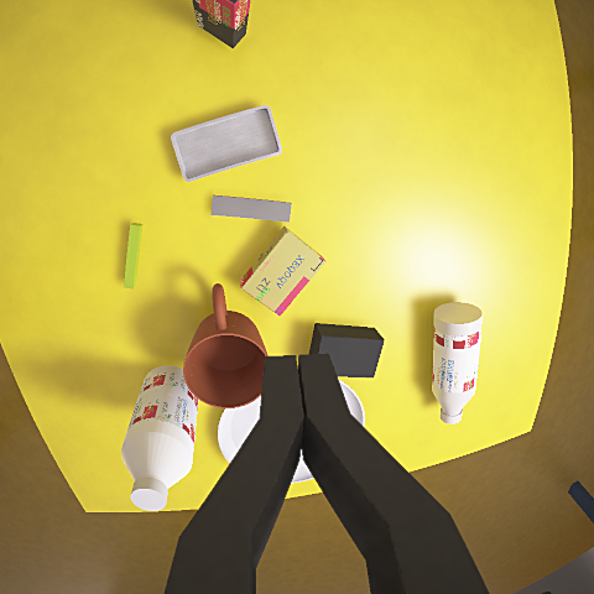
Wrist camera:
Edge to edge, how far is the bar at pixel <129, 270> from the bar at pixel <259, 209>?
2.7 inches.

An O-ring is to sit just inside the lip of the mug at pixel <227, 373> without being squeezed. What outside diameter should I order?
3.1 inches.

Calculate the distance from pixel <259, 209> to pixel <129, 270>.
5.6 inches.

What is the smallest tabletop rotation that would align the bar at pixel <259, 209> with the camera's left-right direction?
8 degrees.

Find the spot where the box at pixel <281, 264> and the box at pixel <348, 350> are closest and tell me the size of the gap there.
1.8 inches.

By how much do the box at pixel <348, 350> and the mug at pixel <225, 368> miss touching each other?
2.1 inches.

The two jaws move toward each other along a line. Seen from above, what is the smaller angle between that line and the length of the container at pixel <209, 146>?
15 degrees.

